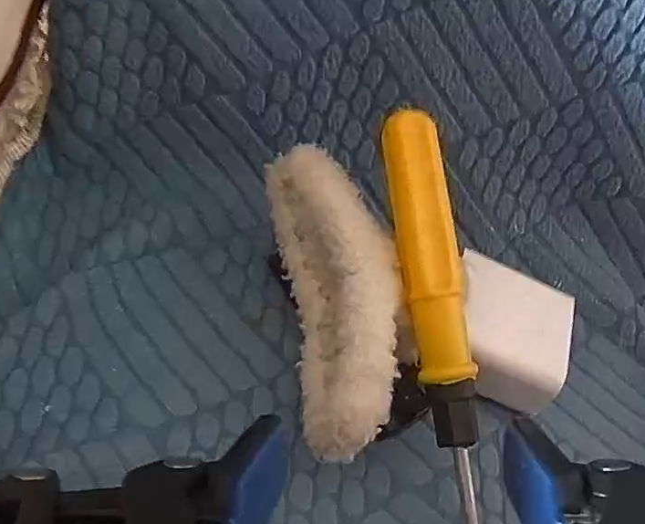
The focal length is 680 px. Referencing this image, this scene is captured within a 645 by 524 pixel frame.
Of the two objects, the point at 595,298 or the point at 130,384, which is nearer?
the point at 130,384

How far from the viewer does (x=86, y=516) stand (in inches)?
3.57

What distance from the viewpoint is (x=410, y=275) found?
0.217 m

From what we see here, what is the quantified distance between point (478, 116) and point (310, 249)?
3.22 inches

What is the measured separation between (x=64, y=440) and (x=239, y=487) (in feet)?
0.382

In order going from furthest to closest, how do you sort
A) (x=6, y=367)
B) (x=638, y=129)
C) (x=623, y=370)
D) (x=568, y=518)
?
(x=623, y=370) > (x=638, y=129) > (x=6, y=367) > (x=568, y=518)

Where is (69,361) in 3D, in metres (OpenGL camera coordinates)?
(-0.084, -0.032, -0.213)

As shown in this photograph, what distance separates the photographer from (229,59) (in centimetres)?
23.6

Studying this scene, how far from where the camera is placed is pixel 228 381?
0.742 feet

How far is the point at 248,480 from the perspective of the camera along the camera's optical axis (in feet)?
0.347

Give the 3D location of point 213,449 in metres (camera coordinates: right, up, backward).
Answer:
(-0.035, -0.059, -0.209)

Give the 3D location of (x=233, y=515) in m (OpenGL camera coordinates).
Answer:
(-0.014, -0.037, -0.096)

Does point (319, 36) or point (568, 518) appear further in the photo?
point (319, 36)

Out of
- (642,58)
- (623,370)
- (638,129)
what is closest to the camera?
(642,58)

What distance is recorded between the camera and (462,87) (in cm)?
24.1

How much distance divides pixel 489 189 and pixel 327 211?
7.7 centimetres

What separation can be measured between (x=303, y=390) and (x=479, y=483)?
0.240 feet

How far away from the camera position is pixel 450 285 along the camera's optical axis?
0.215 meters

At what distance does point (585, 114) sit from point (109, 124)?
0.183 metres

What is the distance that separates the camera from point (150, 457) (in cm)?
20.0

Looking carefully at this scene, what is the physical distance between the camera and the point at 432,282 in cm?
21.4

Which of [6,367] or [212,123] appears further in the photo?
[212,123]
